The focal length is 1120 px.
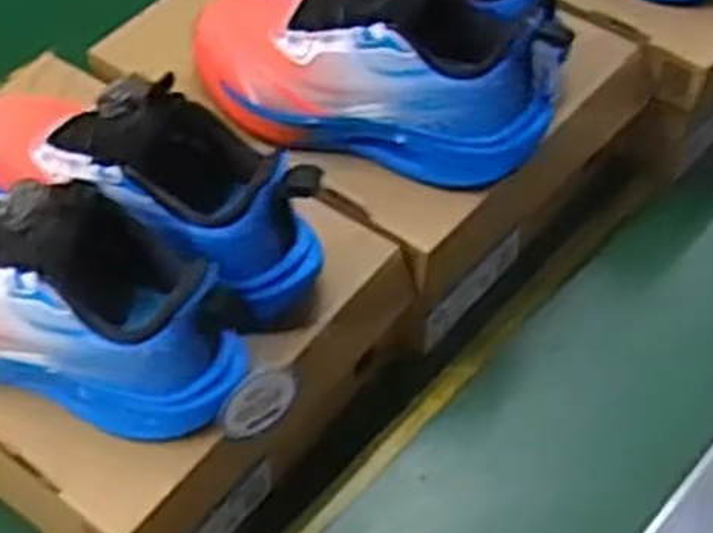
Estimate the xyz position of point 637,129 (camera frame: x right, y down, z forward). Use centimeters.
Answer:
(19.9, -9.8, 81.6)

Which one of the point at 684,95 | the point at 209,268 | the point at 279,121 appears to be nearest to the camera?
the point at 209,268

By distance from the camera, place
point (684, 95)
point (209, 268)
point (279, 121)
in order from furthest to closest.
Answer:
point (684, 95) > point (279, 121) > point (209, 268)

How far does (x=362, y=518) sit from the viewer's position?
0.683m

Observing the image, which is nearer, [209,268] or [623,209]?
[209,268]

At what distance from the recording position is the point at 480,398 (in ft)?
2.409

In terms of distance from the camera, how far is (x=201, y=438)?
0.578 m

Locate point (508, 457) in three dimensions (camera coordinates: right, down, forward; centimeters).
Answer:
(9.3, 11.8, 70.4)

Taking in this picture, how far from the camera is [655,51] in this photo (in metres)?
0.781

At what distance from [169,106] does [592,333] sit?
1.122ft

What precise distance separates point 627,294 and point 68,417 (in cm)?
40.0

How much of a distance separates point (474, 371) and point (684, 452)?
5.53 inches

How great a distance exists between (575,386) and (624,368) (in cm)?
3.5

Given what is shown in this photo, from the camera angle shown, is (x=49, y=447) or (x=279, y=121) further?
(x=279, y=121)

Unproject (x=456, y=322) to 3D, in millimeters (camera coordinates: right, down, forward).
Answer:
(67, 38, 770)

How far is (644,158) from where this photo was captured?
81.8 centimetres

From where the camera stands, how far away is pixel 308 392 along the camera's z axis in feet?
2.188

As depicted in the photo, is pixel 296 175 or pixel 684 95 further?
pixel 684 95

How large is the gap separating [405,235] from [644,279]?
21.3 cm

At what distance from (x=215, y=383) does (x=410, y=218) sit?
179 mm

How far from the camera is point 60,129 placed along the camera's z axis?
622mm

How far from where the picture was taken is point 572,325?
2.538 ft

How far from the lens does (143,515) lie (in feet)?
1.810
